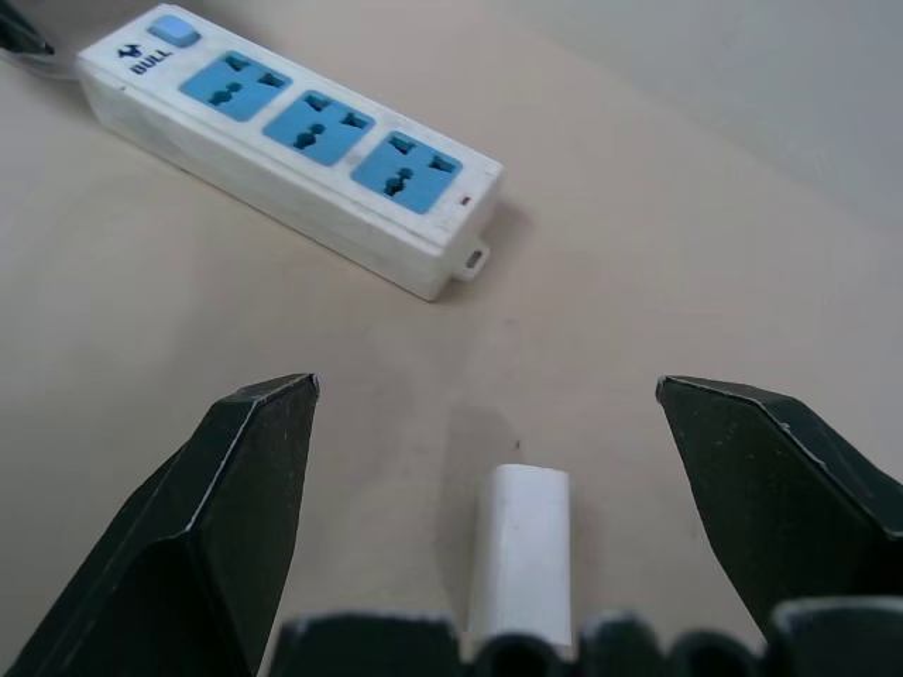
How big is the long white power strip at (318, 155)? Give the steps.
True size ≈ 18.0 cm
Opposite edges: (100, 41), (483, 242)
Apparent size = sqrt((483 - 100)^2 + (242 - 41)^2) = 433 px
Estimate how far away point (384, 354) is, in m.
0.217
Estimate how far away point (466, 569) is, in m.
0.183
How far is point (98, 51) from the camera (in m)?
0.226
